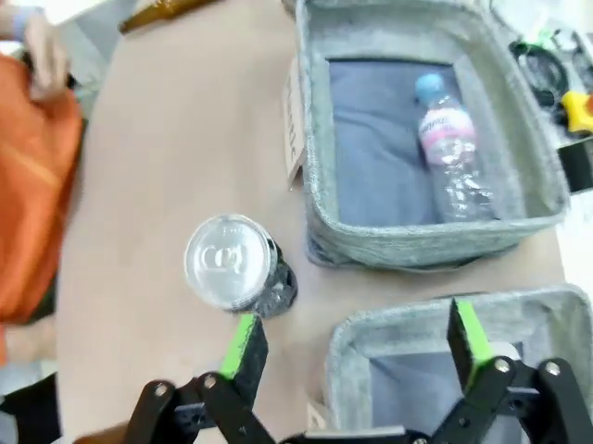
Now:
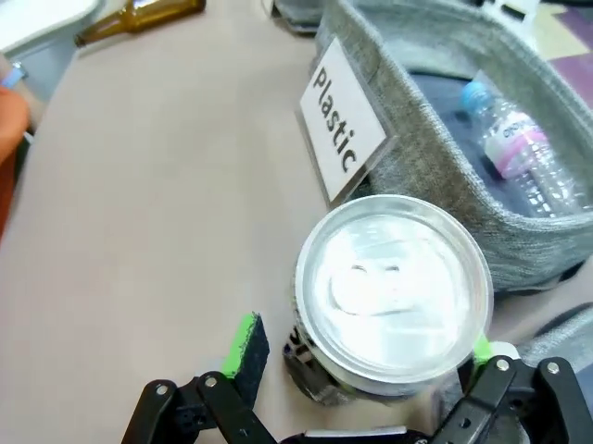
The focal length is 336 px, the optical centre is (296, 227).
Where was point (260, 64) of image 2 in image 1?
[263, 53]
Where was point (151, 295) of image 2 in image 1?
[168, 234]
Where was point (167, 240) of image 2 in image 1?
[180, 198]
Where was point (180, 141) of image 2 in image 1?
[195, 125]
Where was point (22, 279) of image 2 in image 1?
[88, 221]
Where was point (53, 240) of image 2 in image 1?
[109, 195]
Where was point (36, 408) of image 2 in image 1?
[93, 303]
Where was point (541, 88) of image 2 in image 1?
[504, 84]
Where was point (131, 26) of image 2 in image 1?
[165, 13]
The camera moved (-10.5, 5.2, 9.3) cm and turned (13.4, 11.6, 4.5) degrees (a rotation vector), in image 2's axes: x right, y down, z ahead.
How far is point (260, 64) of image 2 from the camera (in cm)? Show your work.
Same point in image 1: (263, 53)
Lens distortion: too large to triangulate
Depth by eye: about 33.8 cm
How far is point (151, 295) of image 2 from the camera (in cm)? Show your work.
Same point in image 1: (168, 234)
Lens distortion: too large to triangulate
Depth by eye: about 20.9 cm
